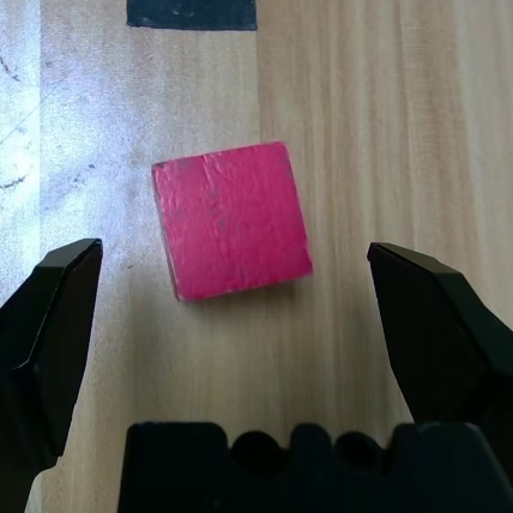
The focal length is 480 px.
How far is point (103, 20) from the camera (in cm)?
17.7
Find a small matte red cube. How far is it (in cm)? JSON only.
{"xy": [230, 210], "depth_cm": 13.7}
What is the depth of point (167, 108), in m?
0.174
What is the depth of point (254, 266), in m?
0.136
